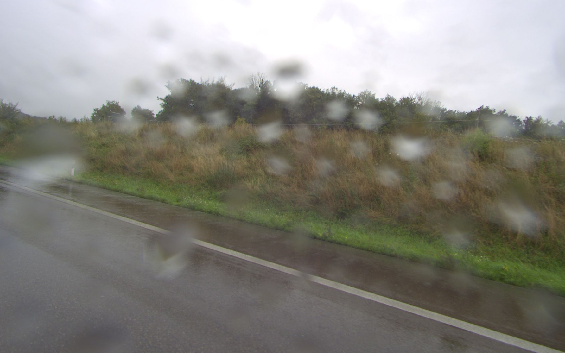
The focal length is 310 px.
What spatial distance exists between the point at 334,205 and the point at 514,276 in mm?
6670

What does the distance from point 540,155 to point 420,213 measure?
609 centimetres

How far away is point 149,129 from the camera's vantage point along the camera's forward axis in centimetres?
2805

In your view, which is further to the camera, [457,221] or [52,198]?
[457,221]

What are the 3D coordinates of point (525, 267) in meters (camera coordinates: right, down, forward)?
(5.70, 2.05, 7.13)

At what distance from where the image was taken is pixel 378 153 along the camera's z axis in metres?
15.2

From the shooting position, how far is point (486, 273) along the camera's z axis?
6.88 m

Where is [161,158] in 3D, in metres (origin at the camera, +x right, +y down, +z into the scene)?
(-8.10, -1.17, 21.20)

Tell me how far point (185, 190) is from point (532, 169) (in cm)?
1549

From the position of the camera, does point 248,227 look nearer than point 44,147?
Yes

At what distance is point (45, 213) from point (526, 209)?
14.1 m

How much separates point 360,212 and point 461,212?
3.51m

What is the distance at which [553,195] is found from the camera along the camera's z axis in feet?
33.0

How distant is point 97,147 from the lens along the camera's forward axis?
26851 mm

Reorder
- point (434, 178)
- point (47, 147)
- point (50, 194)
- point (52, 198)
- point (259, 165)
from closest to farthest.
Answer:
point (52, 198), point (50, 194), point (434, 178), point (259, 165), point (47, 147)

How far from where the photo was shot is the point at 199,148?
21441 mm

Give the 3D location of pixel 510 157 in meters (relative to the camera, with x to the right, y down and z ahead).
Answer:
(9.78, -0.77, 13.18)

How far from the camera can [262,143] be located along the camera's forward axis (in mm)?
19256

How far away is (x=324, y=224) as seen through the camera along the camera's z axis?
447 inches

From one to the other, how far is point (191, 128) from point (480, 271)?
21.4 m

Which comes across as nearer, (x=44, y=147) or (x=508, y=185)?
(x=508, y=185)

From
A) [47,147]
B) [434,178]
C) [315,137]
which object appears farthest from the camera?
[47,147]

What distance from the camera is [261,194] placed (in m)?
14.5
